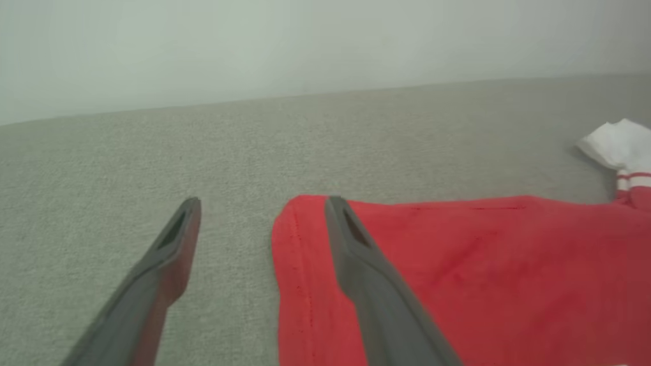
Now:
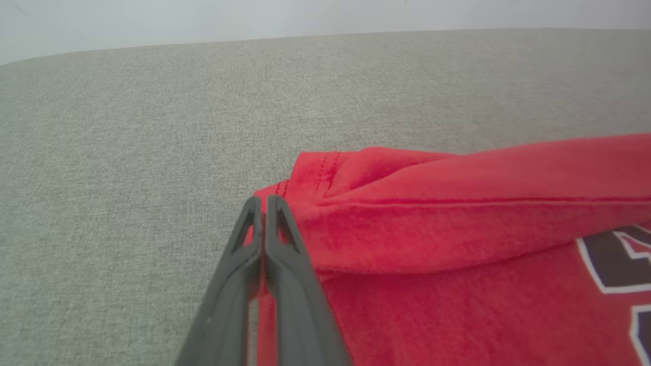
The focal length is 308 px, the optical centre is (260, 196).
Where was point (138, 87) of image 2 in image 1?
[114, 192]
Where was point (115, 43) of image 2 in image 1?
[85, 96]
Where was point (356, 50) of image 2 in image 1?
[341, 131]
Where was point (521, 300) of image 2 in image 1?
out of view
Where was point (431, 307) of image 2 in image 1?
out of view
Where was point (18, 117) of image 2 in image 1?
out of view
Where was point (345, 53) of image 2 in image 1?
[330, 137]
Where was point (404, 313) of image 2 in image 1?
out of view
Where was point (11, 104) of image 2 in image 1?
out of view
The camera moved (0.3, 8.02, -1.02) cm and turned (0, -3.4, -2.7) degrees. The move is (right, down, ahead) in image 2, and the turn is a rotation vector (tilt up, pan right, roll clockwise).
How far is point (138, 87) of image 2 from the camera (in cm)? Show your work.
In image 1: (114, 192)
Lens distortion: small
Without the rotation = (114, 192) rotated by (0, 3.4, 2.7) degrees = (136, 186)
Parallax in y = 186 − 87 = 99 px
Pixels from centre = 186 − 196 = -10 px
Depth = (focal length × move down − pixels from centre × move ahead) / parallax = (308 × 8.02 − (-10) × (-1.02)) / 99 = (2470.16 − 10.2) / 99 = 2459.96 / 99 = 24.8 cm
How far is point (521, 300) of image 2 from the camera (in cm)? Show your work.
In image 1: out of view, so can't triangulate
Depth by eye ≈ 11.9 cm
